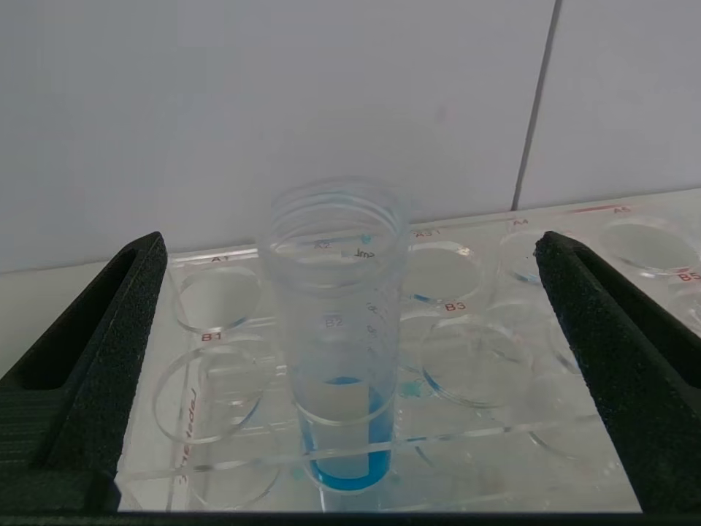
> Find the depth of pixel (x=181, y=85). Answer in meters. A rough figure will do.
about 0.22 m
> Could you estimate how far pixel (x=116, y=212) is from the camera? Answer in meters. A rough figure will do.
about 0.26 m
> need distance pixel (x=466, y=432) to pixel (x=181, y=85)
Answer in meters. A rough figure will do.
about 0.20 m
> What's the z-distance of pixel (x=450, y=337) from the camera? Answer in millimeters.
about 209 mm
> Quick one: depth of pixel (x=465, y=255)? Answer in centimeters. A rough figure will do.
about 25 cm
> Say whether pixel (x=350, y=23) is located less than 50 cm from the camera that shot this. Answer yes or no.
yes
